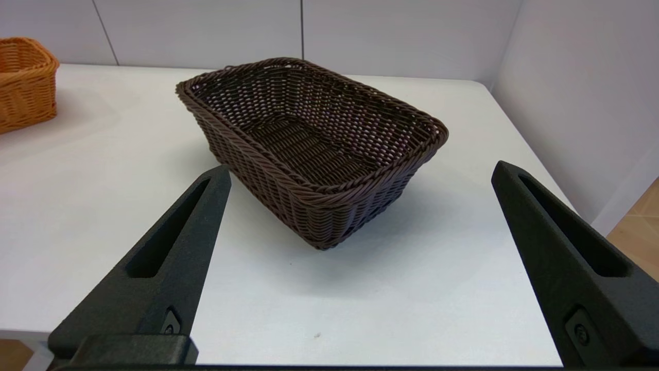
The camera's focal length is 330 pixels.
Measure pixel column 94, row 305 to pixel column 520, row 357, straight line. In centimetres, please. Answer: Close to 28.3 cm.
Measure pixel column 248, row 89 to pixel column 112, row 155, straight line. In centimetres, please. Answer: Close to 20.4 cm.
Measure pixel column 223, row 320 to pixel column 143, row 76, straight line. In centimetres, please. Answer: Close to 58.3 cm.
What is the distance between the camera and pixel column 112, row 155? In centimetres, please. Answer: The camera is 44.6 cm from pixel column 112, row 155.
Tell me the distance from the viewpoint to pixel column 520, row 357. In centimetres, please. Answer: Looks like 24.8 cm.
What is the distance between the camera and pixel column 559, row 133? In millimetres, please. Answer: Somewhere near 458 mm.
